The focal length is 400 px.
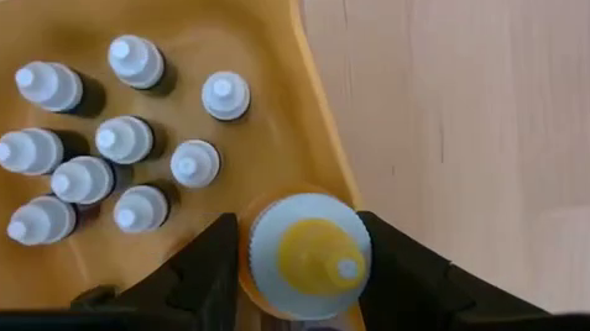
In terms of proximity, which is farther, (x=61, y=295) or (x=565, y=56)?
(x=565, y=56)

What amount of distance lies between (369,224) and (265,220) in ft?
0.090

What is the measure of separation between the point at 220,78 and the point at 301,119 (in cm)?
4.1

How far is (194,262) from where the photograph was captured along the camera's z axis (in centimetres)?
7.2

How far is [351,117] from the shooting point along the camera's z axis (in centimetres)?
19.0

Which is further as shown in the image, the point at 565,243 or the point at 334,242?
the point at 565,243

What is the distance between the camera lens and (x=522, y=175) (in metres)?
0.200

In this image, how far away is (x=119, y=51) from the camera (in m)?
0.131

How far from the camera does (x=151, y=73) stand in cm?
14.3

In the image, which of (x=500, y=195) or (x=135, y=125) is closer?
(x=135, y=125)

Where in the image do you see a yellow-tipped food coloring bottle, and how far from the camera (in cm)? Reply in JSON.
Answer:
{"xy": [309, 258], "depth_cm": 8.1}

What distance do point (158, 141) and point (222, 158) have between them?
0.029m

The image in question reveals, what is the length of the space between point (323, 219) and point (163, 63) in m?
0.101

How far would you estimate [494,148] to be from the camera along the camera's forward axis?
0.198m

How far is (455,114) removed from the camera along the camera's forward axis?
196mm

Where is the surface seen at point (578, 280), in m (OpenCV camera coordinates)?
(0.137, 0.056, 0.205)

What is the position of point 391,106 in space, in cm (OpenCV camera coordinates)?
(4.5, -2.8, 19.2)

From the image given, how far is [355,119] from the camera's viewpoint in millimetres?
190
